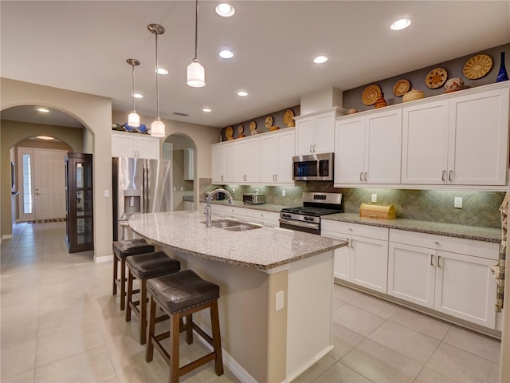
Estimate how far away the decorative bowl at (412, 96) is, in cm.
293.7
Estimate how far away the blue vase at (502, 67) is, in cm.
239.2
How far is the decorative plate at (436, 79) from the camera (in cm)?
293.2
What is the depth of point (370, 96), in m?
3.512
